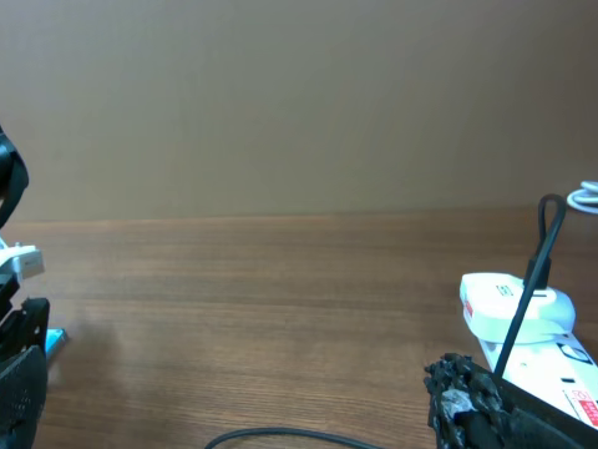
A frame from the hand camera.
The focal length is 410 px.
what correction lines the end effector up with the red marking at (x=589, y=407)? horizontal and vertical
right 217 millimetres; down 138 millimetres
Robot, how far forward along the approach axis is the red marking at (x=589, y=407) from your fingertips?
110 millimetres
